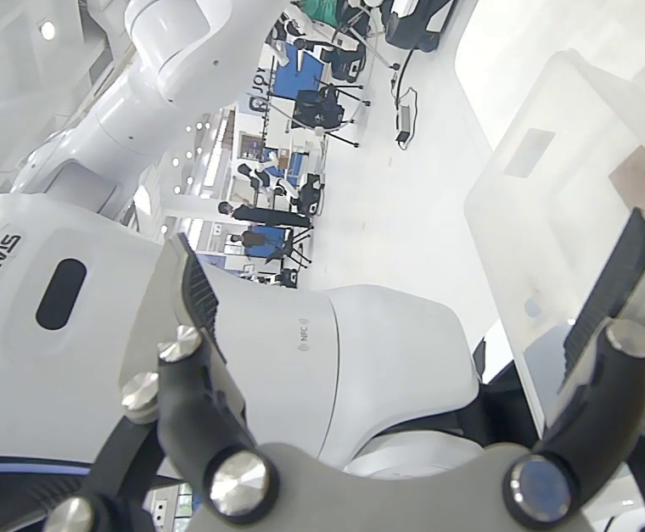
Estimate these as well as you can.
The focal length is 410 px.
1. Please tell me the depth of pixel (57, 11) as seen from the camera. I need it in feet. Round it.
Its depth is about 14 feet.
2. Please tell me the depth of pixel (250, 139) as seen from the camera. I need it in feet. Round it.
Its depth is about 14 feet.
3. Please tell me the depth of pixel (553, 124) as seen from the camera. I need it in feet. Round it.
Its depth is about 1 foot.
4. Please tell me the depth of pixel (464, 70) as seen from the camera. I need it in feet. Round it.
Its depth is about 2 feet.
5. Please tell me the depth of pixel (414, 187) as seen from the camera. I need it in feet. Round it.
Its depth is about 8 feet.
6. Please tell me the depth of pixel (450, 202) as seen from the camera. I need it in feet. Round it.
Its depth is about 6 feet.
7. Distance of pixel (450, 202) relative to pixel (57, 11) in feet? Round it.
About 16 feet apart.
